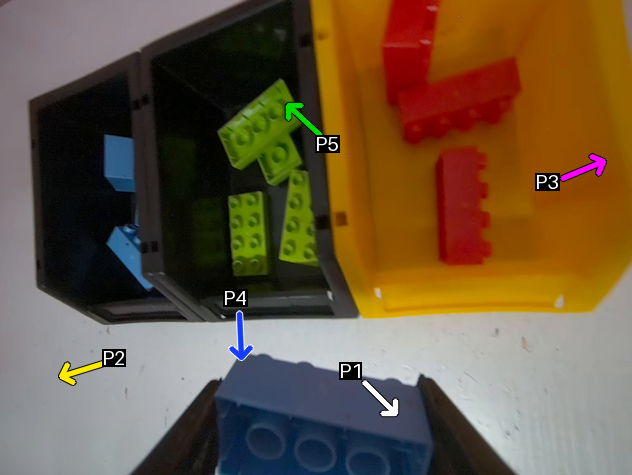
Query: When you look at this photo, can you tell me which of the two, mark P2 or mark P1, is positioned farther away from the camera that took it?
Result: mark P2
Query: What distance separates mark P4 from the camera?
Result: approx. 96 mm
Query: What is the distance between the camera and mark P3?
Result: approx. 112 mm
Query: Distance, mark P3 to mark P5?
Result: approx. 177 mm
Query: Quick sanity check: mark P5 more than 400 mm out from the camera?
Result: no
